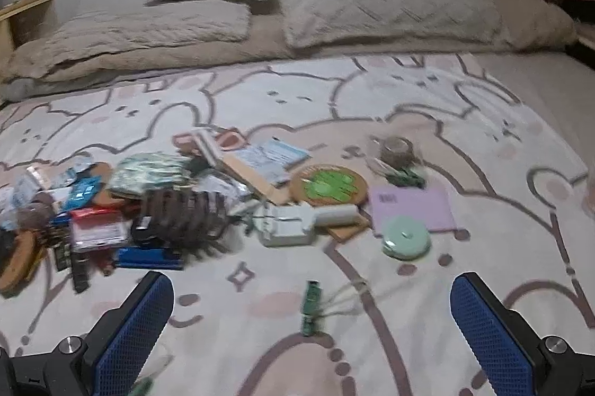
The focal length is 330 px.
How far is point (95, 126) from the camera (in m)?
0.563
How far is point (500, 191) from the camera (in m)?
0.387
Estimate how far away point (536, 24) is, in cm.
80.1
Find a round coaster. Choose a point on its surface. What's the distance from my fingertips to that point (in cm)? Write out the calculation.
Where the fingertips would meet: at (316, 271), depth ≈ 12.9 cm
Round coaster: at (321, 186), depth ≈ 39.4 cm
Forward = object depth − fingertip depth = 39.4 − 12.9 = 26.5 cm
Right of the fingertips ≈ 0.8 cm
Down from the fingertips ≈ -3.1 cm
Total distance = √(forward² + right² + down²) = √(26.5² + 0.8² + (-3.1)²) = 26.7 cm
